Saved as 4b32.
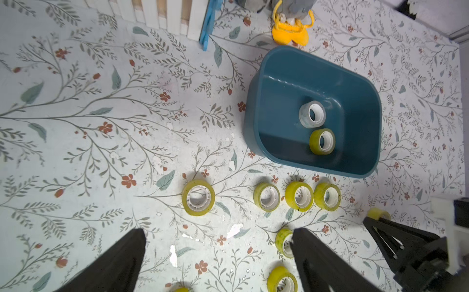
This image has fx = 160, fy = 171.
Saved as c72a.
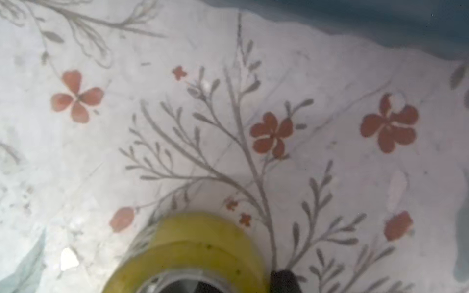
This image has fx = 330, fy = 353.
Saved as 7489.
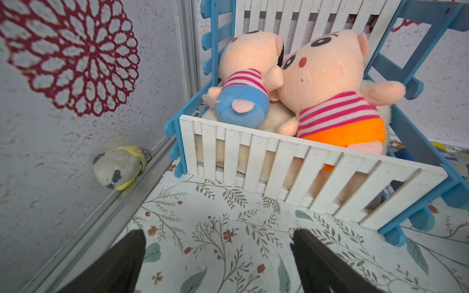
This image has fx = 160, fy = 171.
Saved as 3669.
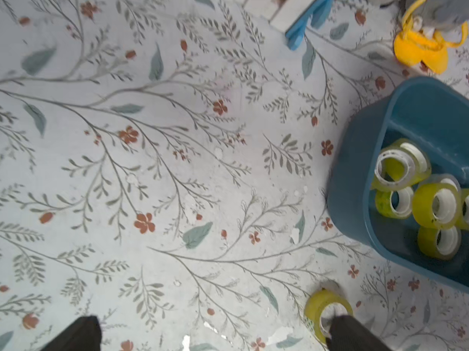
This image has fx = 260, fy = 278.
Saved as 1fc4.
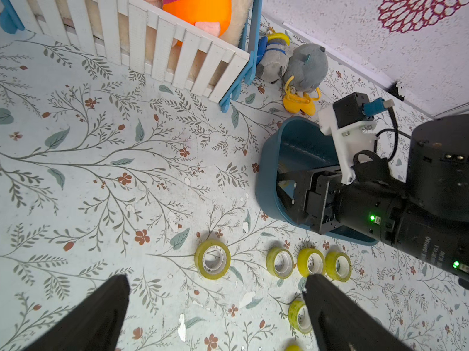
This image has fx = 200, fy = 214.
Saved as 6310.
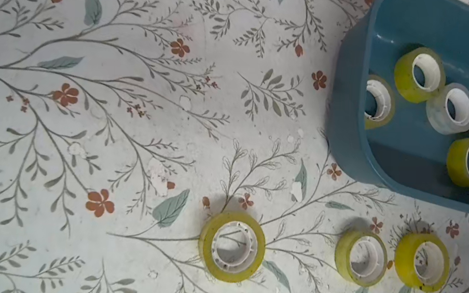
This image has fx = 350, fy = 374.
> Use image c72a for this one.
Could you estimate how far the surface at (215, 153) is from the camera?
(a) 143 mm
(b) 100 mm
(b) 100 mm
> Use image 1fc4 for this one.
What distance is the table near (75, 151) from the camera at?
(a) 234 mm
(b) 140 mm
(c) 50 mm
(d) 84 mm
(a) 234 mm
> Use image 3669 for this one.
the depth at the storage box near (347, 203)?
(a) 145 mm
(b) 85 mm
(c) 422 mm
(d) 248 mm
(d) 248 mm
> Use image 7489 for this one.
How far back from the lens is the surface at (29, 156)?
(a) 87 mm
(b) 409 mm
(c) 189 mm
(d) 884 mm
(c) 189 mm
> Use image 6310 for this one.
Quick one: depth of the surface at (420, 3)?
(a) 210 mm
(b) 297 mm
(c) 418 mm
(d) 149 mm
(b) 297 mm
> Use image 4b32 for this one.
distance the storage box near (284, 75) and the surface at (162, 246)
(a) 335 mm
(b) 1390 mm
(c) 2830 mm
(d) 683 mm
(a) 335 mm
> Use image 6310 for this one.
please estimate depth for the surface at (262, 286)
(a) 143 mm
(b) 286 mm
(b) 286 mm
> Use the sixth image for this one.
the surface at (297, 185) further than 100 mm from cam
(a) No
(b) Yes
(b) Yes
